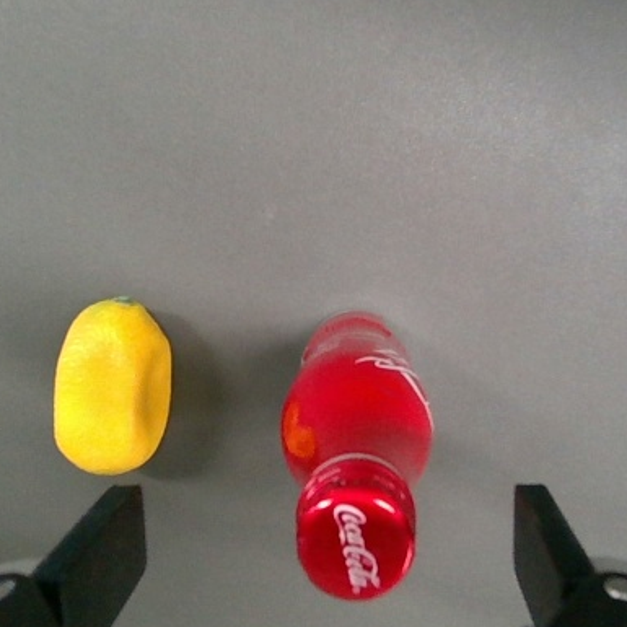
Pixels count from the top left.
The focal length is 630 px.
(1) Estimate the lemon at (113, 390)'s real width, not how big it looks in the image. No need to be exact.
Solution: Roughly 5 cm.
